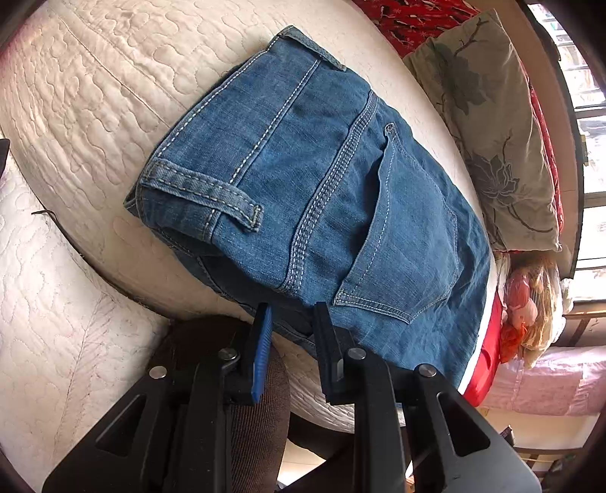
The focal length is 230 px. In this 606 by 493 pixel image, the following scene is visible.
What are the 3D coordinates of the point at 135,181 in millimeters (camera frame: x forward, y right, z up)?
(124, -104, 44)

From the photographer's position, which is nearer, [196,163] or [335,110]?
[196,163]

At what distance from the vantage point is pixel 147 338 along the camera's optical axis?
0.158 meters

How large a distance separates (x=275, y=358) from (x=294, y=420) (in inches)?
6.90

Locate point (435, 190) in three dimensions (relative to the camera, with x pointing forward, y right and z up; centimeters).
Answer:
(20.9, 15.1, 6.2)

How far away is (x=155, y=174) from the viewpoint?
9.0 centimetres

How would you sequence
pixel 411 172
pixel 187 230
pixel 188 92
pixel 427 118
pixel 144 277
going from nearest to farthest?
1. pixel 187 230
2. pixel 188 92
3. pixel 144 277
4. pixel 411 172
5. pixel 427 118

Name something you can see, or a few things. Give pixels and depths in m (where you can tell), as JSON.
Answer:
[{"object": "jeans", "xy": [311, 197], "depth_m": 0.130}, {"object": "red fabric", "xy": [420, 14]}]

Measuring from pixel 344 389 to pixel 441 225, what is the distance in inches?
8.20

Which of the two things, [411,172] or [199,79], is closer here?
[199,79]

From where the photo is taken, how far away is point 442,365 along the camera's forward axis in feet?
0.895

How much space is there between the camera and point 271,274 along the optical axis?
0.371 feet

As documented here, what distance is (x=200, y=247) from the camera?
109 mm

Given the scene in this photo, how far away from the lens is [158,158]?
0.302 ft

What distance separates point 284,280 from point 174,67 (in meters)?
0.167

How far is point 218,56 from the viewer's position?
0.410ft

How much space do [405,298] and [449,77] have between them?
0.483 metres

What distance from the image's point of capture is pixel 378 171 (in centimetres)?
15.9
